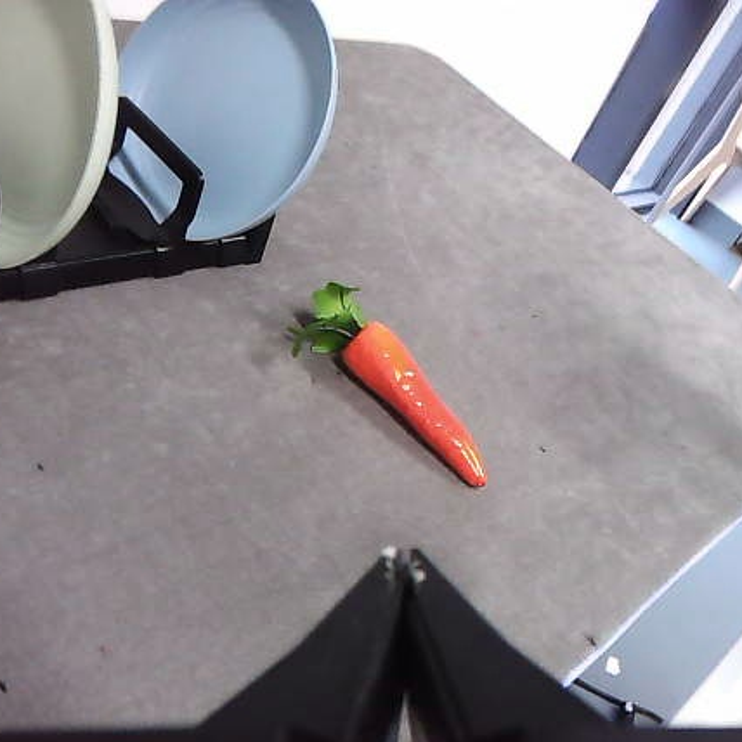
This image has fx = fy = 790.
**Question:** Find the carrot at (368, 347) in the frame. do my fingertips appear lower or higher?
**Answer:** lower

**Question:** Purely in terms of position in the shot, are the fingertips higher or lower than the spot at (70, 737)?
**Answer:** higher

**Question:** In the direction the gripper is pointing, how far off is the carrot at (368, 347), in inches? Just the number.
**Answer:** 17.1

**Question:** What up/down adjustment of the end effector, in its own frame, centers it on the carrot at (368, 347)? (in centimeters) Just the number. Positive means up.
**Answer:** -7.8

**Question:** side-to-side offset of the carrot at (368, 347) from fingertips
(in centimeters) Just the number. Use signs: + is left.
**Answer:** 2.6

